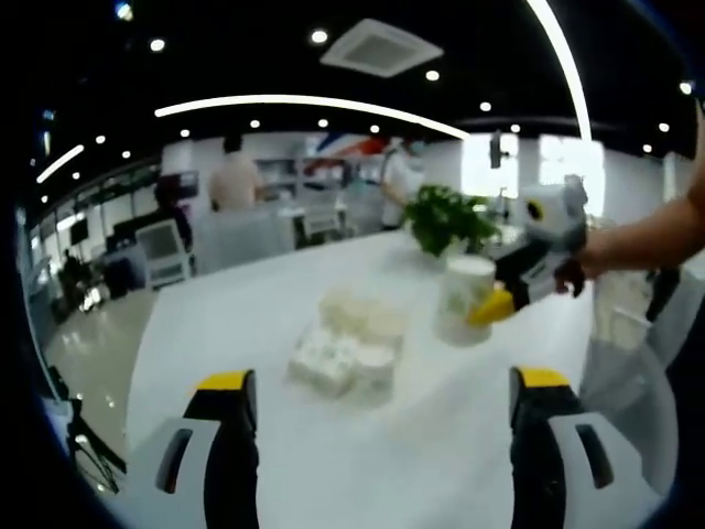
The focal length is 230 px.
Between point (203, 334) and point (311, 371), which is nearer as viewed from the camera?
point (311, 371)

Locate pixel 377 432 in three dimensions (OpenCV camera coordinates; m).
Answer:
(0.002, 0.227, 0.274)

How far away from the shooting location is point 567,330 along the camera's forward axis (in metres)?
0.44

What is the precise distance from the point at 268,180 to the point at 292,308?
4851 millimetres

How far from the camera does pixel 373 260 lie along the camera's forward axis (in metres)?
0.97

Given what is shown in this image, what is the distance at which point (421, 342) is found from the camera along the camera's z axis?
0.47m

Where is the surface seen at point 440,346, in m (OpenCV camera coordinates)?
(0.131, 0.155, 0.452)

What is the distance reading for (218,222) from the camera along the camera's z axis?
2.881 feet

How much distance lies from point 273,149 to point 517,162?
5602mm

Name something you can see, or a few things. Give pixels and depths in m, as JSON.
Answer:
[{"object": "green potted plant", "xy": [445, 216], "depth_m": 0.733}, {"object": "white table", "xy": [253, 309], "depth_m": 0.598}]

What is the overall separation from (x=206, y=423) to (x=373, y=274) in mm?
677

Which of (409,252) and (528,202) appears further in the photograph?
(409,252)

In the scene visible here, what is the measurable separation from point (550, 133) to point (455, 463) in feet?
19.86

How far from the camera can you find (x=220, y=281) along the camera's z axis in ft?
2.57

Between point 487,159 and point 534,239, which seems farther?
point 487,159

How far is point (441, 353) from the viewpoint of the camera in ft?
1.42

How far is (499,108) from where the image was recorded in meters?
3.56

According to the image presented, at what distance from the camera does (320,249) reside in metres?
1.15
